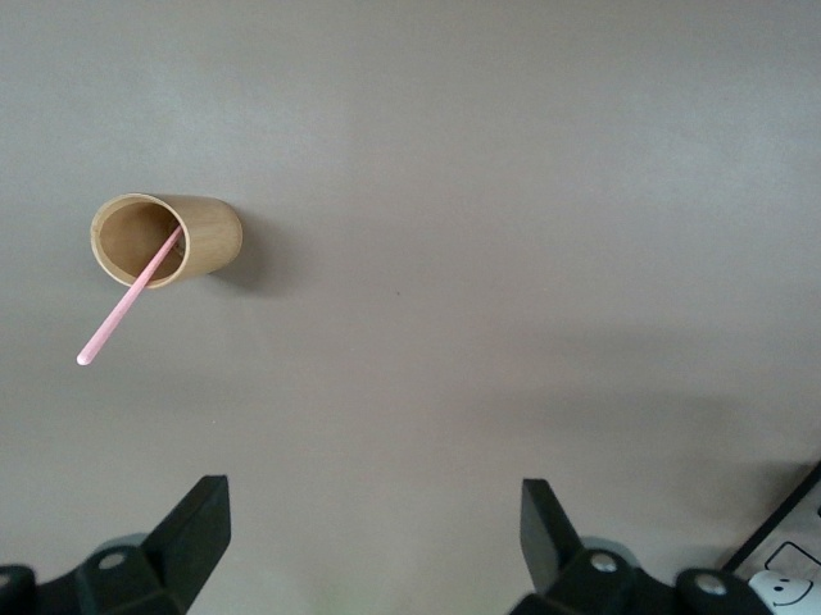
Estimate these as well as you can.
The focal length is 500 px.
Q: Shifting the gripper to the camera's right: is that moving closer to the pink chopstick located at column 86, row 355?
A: No
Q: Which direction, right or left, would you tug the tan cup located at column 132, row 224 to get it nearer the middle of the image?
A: Right
